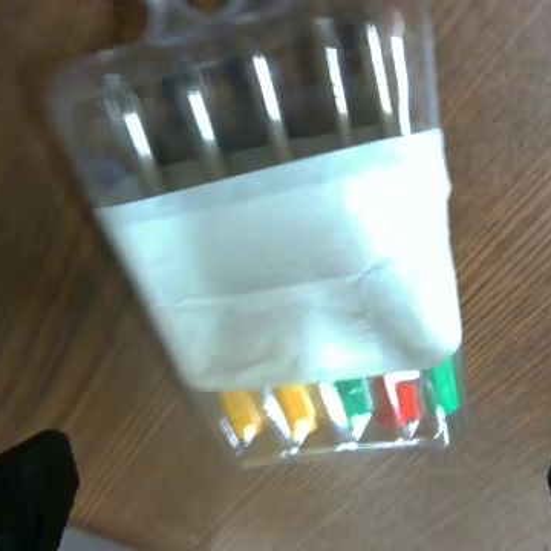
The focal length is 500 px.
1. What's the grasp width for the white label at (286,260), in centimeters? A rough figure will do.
That'd be about 7 centimeters.
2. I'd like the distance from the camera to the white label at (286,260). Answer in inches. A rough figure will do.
I'd estimate 4 inches.
